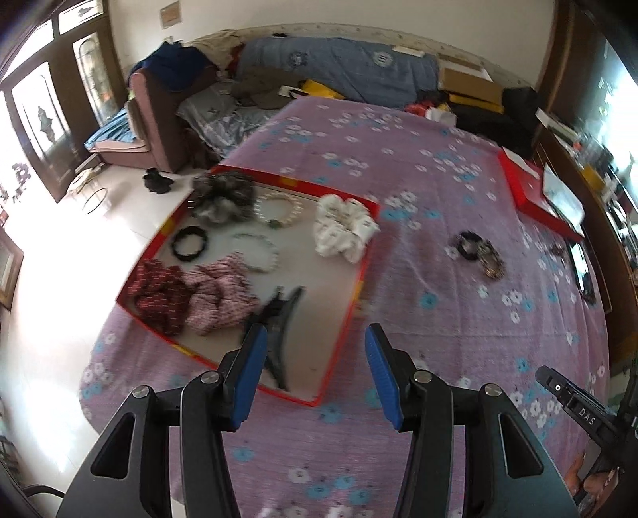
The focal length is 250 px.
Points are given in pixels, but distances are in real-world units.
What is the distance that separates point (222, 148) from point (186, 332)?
1.418m

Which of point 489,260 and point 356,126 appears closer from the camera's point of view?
point 489,260

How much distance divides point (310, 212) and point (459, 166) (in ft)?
1.207

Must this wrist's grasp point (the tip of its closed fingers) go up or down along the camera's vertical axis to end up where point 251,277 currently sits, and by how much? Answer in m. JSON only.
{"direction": "up", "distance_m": 0.022}

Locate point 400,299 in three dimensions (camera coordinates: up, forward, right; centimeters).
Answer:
(-3.9, 27.9, 9.8)

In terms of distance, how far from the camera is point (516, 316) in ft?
0.861

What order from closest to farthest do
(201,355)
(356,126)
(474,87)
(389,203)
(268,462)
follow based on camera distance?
(268,462) < (201,355) < (389,203) < (356,126) < (474,87)

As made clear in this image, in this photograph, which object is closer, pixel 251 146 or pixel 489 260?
pixel 489 260

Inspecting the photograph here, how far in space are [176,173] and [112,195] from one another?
28.89 inches

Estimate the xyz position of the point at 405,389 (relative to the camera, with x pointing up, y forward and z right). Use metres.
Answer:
(-0.042, 0.072, 0.030)

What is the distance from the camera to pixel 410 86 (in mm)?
1128

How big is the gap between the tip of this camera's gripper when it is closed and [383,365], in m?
0.051

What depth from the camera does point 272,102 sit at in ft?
4.258

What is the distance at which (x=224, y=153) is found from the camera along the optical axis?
1.345m

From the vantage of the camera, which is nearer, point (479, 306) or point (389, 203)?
point (479, 306)

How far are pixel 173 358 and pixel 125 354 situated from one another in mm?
75

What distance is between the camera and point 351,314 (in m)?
0.268

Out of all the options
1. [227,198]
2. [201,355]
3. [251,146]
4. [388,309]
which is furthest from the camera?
[251,146]

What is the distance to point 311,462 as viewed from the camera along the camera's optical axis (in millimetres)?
182

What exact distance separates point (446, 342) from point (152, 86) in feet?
6.039

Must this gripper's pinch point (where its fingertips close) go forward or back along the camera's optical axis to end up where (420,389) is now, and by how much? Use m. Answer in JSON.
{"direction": "back", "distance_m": 0.061}

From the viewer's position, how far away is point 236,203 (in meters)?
0.304

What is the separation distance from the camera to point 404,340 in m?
0.252

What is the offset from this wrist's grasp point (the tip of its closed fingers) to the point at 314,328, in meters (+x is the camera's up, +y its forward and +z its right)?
(-0.031, 0.123, -0.003)

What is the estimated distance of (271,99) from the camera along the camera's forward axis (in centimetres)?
130.6

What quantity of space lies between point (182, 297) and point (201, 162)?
173.9 cm

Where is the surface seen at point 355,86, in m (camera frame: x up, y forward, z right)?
(1.143, 1.242, 0.237)
